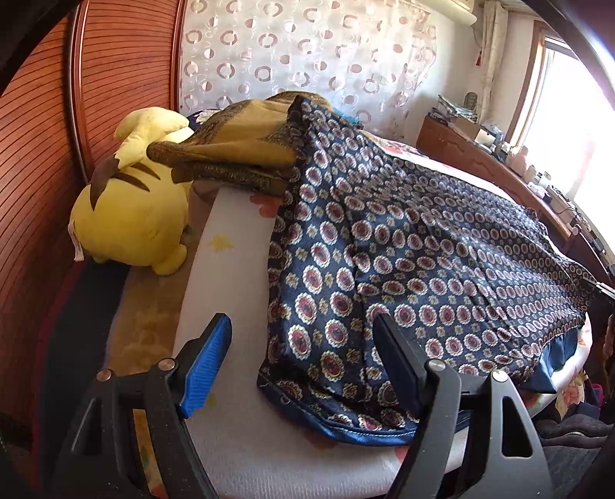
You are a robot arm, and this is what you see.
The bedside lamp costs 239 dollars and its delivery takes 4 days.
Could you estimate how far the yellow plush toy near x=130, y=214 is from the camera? About 27.3 cm
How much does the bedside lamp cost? 239 dollars
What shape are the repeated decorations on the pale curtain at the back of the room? Many of them are ring-shaped circles.
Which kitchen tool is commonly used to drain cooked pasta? A colander
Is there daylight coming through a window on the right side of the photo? Yes, bright daylight is coming through a window on the right.
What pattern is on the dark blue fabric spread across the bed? It has rows of small round medallion-like motifs.
